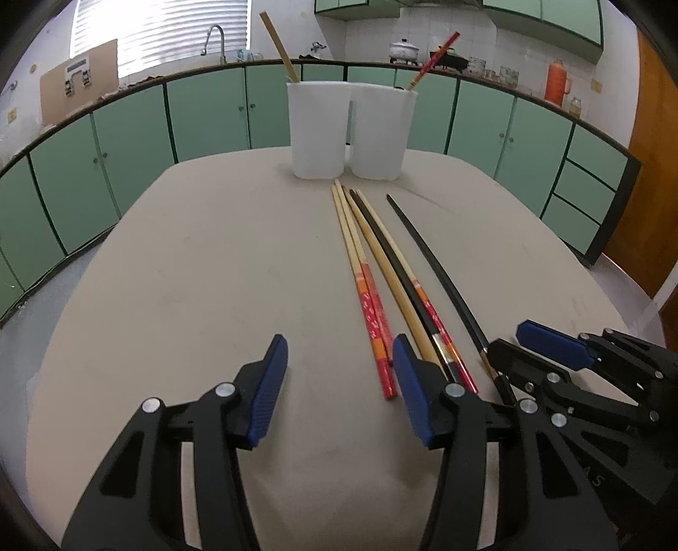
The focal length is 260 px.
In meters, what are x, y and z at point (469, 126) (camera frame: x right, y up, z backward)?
(0.784, 0.923, -1.254)

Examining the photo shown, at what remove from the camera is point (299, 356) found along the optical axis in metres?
0.14

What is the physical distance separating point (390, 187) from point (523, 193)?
1445mm

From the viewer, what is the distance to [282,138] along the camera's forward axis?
5.313ft

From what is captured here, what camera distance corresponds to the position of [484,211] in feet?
0.93

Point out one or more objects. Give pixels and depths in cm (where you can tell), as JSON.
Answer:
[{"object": "brown door", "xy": [653, 169]}, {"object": "beige table", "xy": [190, 276], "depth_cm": 18.1}]

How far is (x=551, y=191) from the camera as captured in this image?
3.537 ft

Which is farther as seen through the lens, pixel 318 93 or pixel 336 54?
pixel 336 54

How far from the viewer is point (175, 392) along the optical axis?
0.374ft

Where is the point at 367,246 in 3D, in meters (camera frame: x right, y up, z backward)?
(0.022, 0.026, -0.213)

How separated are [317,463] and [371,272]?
0.437 feet

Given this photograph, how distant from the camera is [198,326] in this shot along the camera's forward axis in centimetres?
14.9

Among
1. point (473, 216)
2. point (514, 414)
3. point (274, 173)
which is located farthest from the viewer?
point (274, 173)

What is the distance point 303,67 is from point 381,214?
1816mm

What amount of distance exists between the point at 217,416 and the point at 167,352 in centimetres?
10.0

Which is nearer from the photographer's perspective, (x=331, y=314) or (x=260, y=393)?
(x=260, y=393)

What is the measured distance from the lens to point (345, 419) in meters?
0.11

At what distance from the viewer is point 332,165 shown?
0.30 metres
